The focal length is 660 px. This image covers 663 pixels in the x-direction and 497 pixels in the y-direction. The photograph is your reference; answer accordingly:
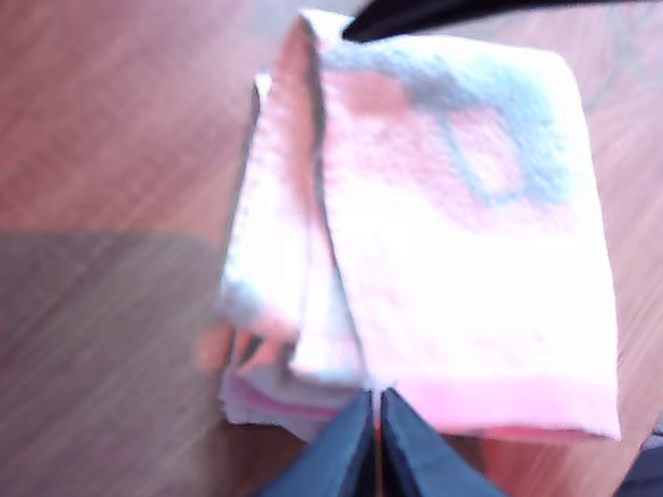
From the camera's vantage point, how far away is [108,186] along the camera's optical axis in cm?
22.1

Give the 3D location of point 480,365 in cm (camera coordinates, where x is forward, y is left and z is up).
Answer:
(16.3, -3.7, -2.9)

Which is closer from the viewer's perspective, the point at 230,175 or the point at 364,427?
the point at 364,427

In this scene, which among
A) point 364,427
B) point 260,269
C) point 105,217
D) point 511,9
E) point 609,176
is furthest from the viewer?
point 609,176

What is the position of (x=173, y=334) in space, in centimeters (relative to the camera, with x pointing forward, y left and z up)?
(21.0, 5.0, -2.7)

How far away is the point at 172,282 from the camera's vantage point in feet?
0.706

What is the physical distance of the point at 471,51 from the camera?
198mm

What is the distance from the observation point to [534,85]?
0.195m

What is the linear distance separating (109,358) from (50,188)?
2.33 inches

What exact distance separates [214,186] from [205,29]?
0.062m

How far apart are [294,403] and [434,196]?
6.8 cm

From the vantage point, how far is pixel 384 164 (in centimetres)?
18.4

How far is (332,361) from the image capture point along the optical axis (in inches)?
6.37

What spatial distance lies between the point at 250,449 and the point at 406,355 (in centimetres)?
6.9

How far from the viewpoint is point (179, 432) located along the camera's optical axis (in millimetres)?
201

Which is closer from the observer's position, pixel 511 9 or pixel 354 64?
pixel 511 9

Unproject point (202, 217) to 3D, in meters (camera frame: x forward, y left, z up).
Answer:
(0.224, 0.043, 0.011)

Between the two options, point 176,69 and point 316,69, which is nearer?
point 316,69

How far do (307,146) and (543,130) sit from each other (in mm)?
68

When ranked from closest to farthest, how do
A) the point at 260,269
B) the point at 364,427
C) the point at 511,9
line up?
the point at 364,427, the point at 511,9, the point at 260,269

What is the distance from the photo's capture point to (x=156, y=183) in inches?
8.85

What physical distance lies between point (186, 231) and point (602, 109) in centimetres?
17.8

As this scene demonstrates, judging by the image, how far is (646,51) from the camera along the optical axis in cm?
29.0
